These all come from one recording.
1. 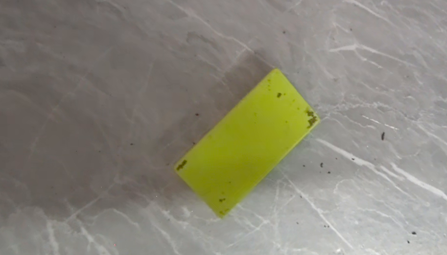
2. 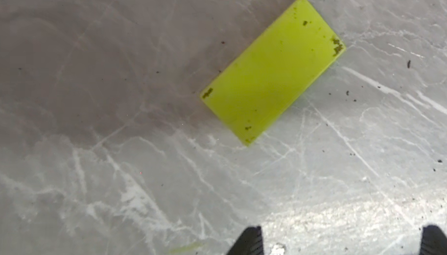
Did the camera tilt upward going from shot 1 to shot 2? no
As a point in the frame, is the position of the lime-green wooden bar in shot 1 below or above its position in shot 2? below
